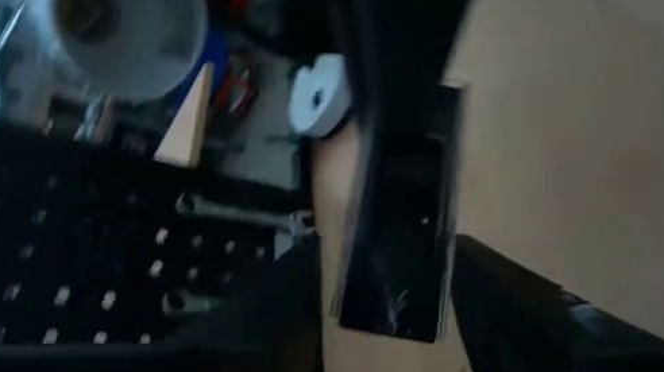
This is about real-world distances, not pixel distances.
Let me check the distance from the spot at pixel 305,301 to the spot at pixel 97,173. about 39.3 cm
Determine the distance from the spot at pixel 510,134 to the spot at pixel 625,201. about 8.7 cm
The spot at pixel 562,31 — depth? about 26.3 cm
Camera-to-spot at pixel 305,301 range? about 7.7 cm
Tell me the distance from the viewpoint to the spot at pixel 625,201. about 20.8 cm
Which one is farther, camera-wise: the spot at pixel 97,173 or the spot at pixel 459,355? the spot at pixel 97,173
